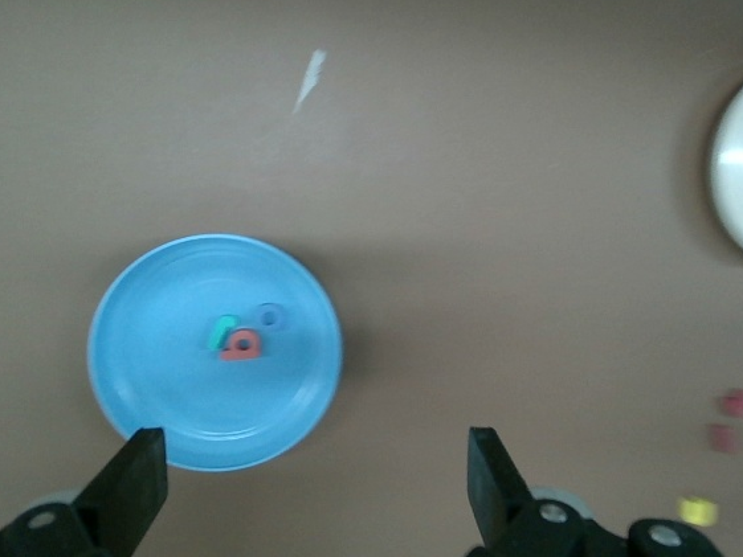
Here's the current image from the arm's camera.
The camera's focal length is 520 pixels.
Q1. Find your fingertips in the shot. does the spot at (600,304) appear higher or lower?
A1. higher

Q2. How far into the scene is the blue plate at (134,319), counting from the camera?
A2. approximately 41.8 centimeters

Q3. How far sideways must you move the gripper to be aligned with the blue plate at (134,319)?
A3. left 16.7 centimeters

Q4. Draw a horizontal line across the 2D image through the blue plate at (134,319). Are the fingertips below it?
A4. yes

